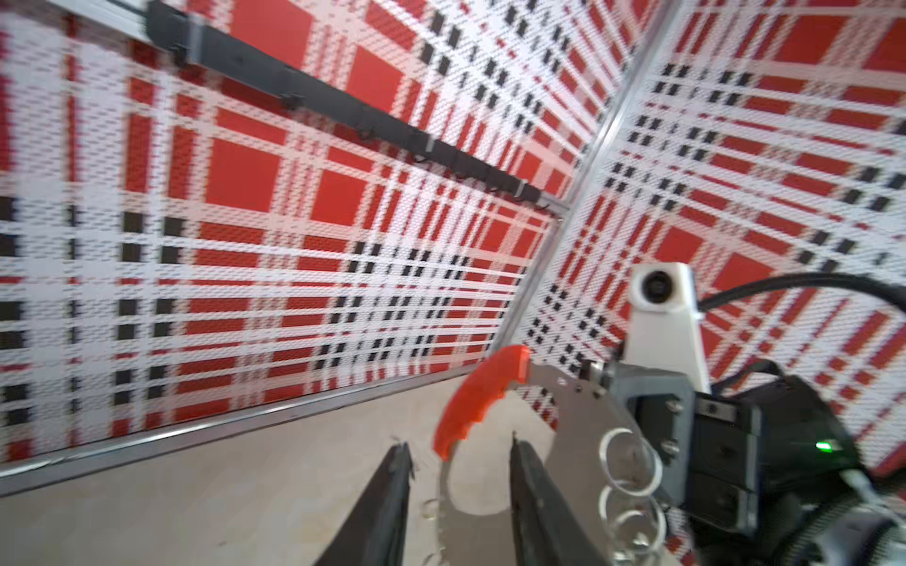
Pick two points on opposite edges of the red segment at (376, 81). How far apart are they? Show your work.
True span ≈ 5.8 cm
Edge pixels: (351, 69), (396, 90)
Apparent span = √((396 - 351)² + (90 - 69)²) = 50 px
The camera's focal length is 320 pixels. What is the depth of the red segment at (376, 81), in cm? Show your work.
Distance from the camera = focal length · true span / apparent span = 320 · 5.8 / 50 = 37.1 cm
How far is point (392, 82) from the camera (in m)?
0.409
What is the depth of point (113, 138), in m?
0.292
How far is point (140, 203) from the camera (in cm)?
32.7
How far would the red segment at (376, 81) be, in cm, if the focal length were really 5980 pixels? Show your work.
Distance from the camera = focal length · true span / apparent span = 5980 · 5.8 / 50 = 693.7 cm
